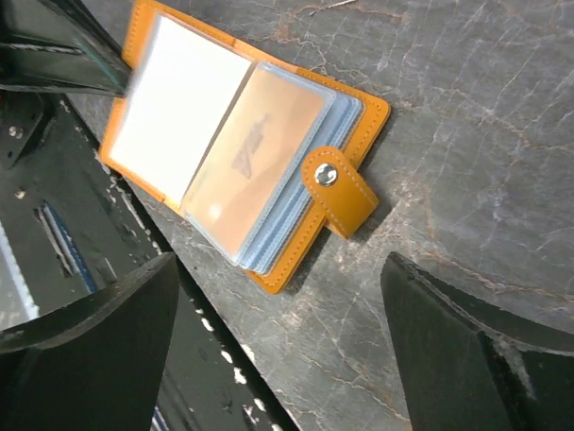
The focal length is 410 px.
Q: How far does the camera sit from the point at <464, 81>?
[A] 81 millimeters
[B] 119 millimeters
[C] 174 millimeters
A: [C] 174 millimeters
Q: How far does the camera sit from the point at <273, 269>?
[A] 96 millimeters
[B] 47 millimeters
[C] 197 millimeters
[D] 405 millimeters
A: [C] 197 millimeters
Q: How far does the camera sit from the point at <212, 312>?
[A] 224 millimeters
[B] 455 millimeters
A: [A] 224 millimeters
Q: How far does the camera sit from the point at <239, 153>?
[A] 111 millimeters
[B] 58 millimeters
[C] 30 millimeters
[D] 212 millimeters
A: [D] 212 millimeters
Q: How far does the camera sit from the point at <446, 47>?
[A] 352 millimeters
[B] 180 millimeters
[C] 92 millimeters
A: [B] 180 millimeters
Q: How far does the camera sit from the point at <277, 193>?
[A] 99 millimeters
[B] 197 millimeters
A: [B] 197 millimeters
